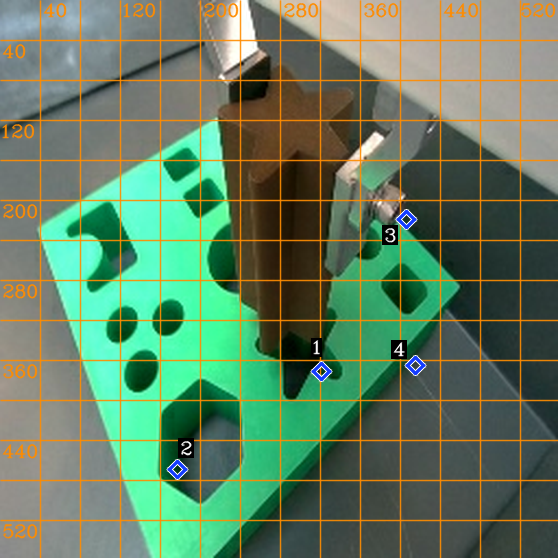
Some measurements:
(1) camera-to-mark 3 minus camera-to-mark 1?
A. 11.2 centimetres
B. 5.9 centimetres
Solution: B.
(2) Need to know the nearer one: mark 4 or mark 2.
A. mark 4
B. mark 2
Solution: B.
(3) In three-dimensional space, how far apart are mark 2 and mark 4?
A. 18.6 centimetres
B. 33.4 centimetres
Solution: A.
